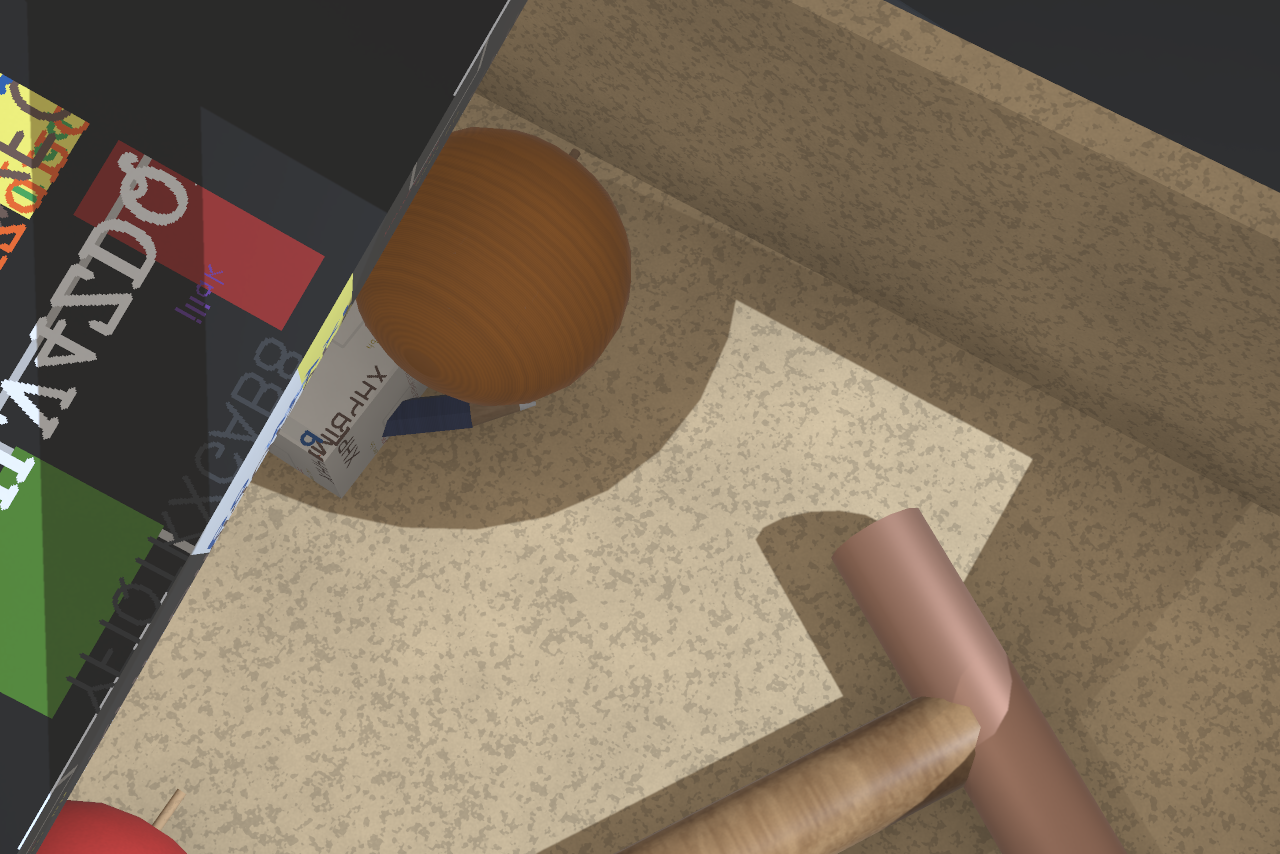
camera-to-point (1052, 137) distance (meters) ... 0.389
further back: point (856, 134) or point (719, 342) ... point (719, 342)
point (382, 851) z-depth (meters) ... 0.443
